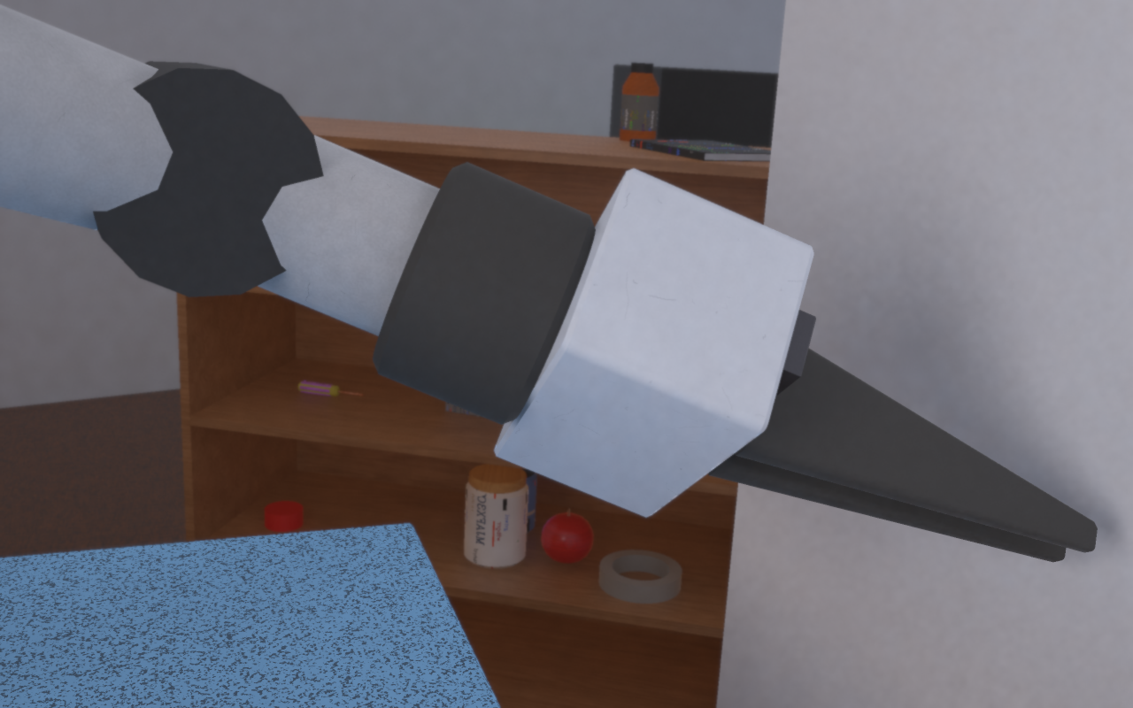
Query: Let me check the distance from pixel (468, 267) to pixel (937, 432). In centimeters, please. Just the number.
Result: 15.3
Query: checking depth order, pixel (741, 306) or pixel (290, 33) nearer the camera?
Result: pixel (741, 306)
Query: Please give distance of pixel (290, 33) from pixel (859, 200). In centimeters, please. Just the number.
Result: 314.5
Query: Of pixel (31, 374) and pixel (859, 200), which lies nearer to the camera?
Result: pixel (859, 200)
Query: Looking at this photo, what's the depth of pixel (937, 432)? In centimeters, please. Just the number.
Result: 34.0
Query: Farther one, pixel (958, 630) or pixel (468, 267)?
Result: pixel (958, 630)
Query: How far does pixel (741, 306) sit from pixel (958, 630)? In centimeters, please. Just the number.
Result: 22.1
